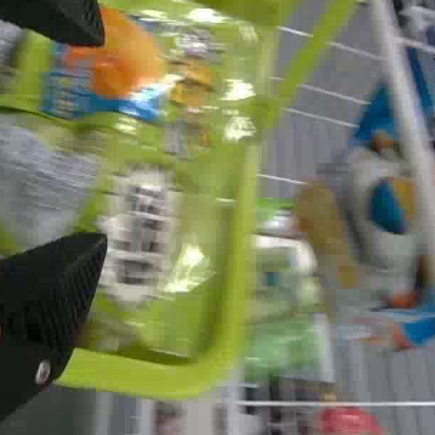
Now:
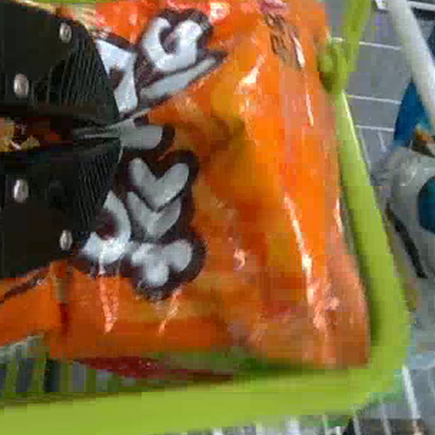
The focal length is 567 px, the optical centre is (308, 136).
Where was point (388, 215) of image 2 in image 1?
[340, 204]
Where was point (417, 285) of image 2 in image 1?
[358, 269]
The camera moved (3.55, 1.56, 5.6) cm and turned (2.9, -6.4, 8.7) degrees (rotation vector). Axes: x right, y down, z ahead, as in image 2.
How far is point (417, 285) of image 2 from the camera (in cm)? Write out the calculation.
Same point in image 1: (358, 269)
Lens distortion: small
Corrected for the turn = (358, 269) rotated by (-2.9, 6.4, -8.7) degrees = (446, 288)
Disparity in x = 446 − 417 = 29 px
Pixels from centre = 446 − 308 = 138 px
Depth = (focal length × move right − pixels from centre × move ahead) / disparity = (567 × 3.55 − 138 × 5.6) / 29 = (2012.85 − 772.8) / 29 = 1240.05 / 29 = 42.8 cm
